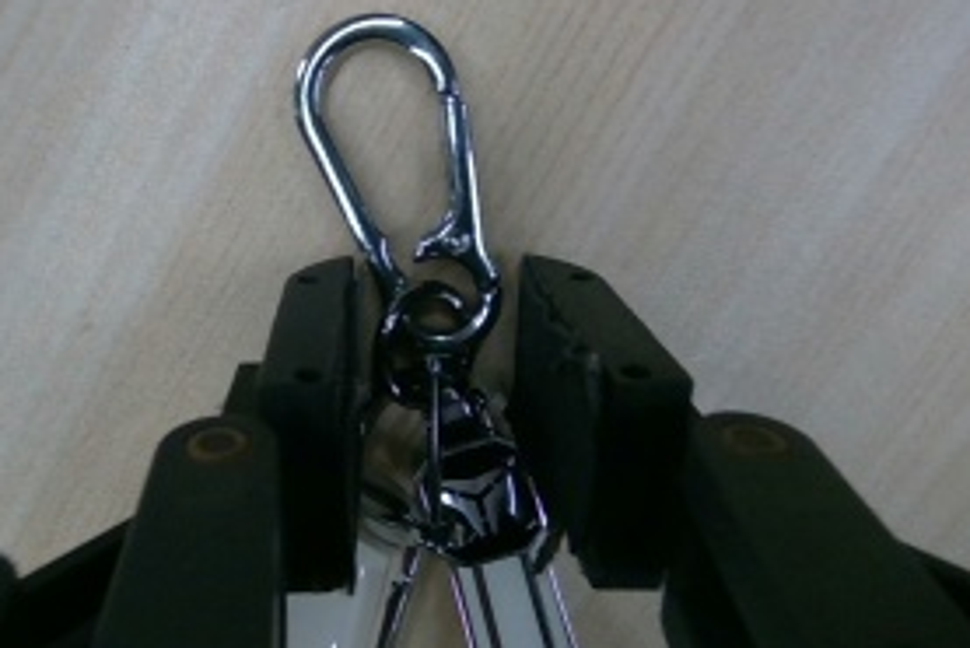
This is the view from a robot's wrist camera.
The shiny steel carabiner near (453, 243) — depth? 10.0 centimetres
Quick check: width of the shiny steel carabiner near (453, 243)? 1.9 centimetres
